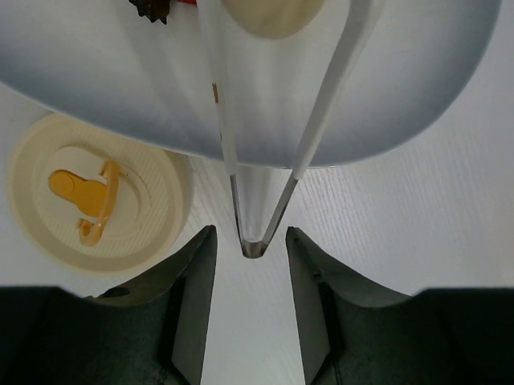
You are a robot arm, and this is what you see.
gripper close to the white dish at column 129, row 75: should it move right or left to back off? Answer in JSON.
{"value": "right"}
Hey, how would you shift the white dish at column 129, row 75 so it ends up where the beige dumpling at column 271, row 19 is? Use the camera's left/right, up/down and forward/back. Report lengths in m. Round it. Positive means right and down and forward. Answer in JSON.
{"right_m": 0.09, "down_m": -0.02, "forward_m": -0.03}
